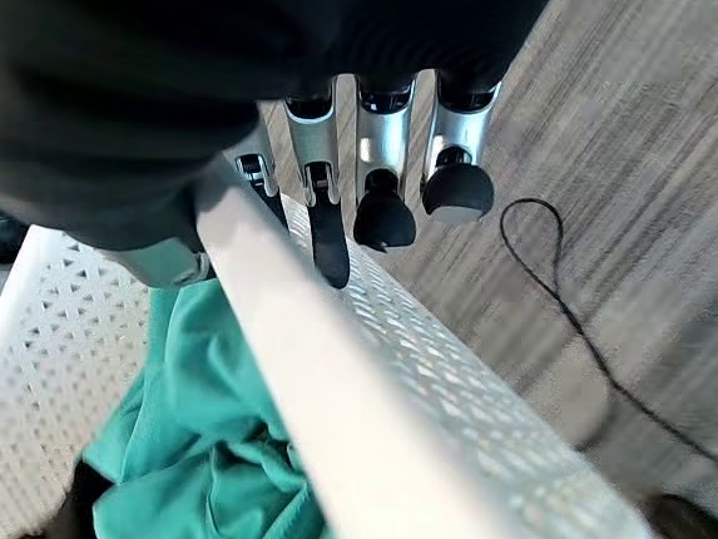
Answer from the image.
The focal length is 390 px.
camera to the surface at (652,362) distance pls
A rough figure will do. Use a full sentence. The distance between the lens and the surface at (652,362) is 0.59m.
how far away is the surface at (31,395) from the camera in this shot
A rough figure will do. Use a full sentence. Along the camera's viewing axis, the surface at (31,395) is 0.16m out.
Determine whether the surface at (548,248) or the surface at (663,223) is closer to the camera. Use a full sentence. Comparing the surface at (548,248) with the surface at (663,223), the nearer to the camera is the surface at (663,223).
